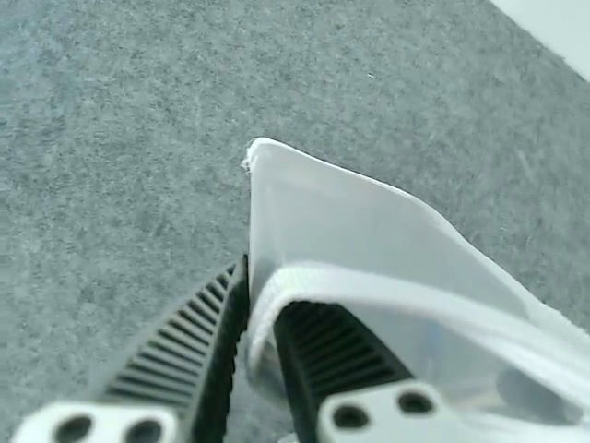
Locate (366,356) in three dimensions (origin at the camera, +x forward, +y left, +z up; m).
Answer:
(0.089, -0.015, -0.028)

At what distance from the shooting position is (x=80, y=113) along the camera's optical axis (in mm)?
259

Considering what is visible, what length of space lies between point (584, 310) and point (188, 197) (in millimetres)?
281

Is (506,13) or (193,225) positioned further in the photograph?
(506,13)

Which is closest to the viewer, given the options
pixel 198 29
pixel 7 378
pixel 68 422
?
pixel 68 422

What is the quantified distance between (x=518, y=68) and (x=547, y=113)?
0.04 metres

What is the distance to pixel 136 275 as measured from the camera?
0.810 ft

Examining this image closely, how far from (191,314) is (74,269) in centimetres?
17.2

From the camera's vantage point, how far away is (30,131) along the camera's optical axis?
0.25 m

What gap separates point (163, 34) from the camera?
0.28 metres

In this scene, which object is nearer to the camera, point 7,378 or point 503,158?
point 7,378

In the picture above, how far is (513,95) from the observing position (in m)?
0.32

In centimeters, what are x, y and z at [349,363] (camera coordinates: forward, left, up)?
(8.8, -1.2, -2.9)

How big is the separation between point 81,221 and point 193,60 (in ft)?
0.41

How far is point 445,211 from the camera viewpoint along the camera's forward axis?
0.29m

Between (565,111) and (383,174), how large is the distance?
0.16 metres

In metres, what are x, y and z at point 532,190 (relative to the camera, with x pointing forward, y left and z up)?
(0.303, -0.172, 0.025)

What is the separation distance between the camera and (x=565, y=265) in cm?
29.6

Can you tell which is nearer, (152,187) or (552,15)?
(152,187)

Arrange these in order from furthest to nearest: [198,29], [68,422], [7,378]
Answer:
1. [198,29]
2. [7,378]
3. [68,422]

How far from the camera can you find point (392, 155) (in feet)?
0.95

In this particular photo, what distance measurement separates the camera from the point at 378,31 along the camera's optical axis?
30.8 cm

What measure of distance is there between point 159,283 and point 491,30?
1.022 feet
